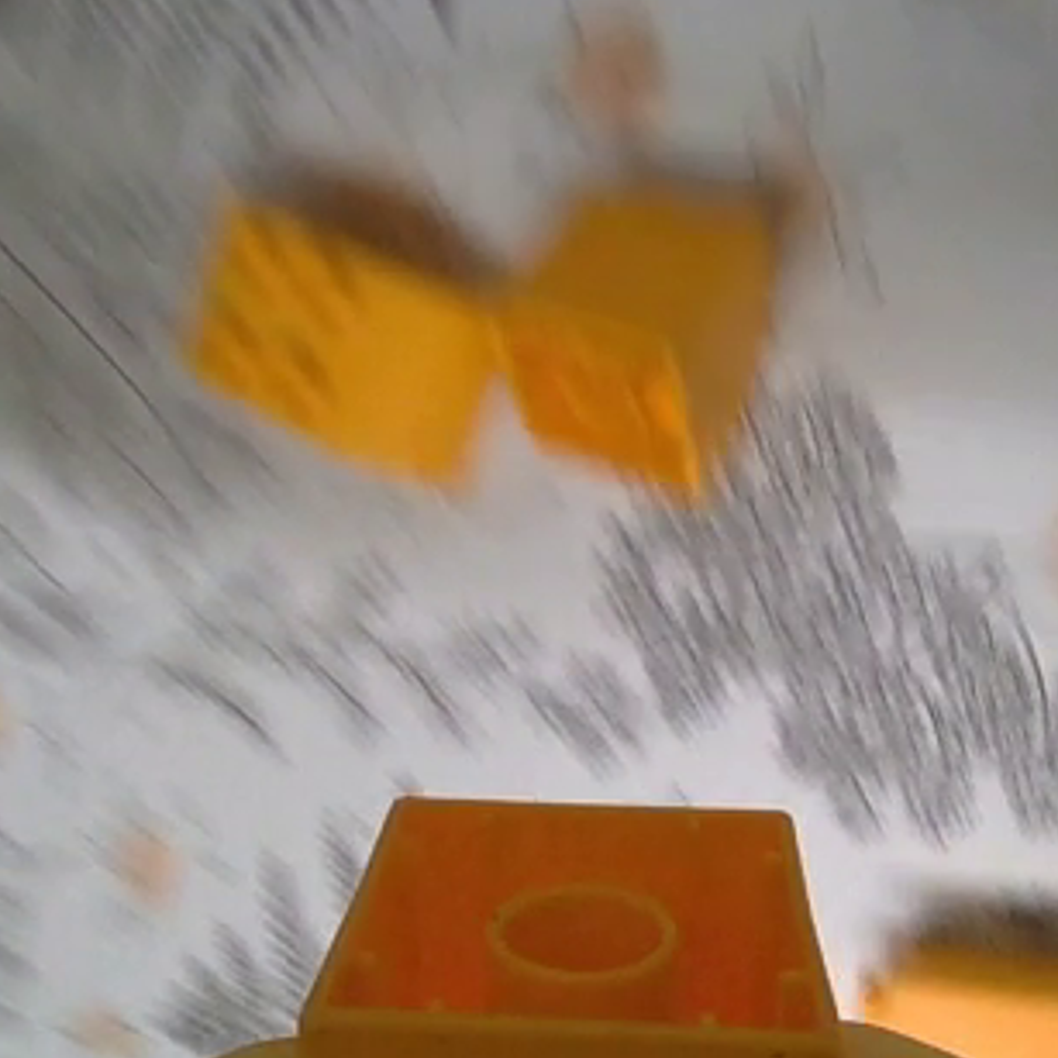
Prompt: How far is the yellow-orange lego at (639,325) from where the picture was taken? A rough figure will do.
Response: Estimated at 18 centimetres.

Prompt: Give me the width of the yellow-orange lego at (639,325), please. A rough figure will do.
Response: About 4 centimetres across.

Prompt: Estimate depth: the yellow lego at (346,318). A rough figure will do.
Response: Depth: 22 centimetres.

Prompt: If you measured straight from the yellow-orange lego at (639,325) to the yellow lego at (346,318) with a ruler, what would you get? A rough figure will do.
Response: Best guess: 6 centimetres.

